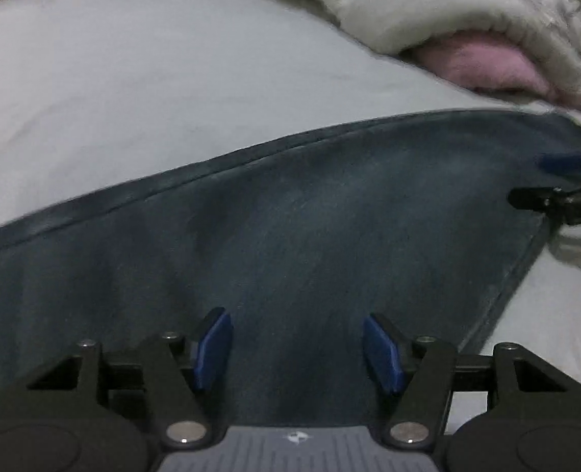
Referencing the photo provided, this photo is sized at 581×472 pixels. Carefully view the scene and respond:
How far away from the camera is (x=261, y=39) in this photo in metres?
0.50

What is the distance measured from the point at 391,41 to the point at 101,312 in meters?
0.51

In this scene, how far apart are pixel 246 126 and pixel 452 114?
211mm

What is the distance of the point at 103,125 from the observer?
278 mm

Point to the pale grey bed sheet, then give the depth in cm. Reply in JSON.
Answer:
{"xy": [63, 70], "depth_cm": 35.5}

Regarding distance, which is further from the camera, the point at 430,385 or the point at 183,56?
the point at 183,56

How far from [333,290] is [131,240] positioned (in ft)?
0.33

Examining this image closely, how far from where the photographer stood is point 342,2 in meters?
0.51

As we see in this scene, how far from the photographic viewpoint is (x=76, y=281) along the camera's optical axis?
151 mm

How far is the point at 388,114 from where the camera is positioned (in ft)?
1.21

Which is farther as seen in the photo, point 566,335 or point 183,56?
point 183,56

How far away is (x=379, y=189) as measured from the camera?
0.785 feet

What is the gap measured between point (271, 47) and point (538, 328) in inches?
18.06

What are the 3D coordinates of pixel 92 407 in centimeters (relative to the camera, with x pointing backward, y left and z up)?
(-6.2, 3.9, -3.4)

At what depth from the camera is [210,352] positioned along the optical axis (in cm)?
10.8

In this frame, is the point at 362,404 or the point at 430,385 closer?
the point at 430,385

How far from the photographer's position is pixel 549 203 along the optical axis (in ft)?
0.77

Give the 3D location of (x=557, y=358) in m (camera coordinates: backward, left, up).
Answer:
(-0.176, -0.157, -0.073)
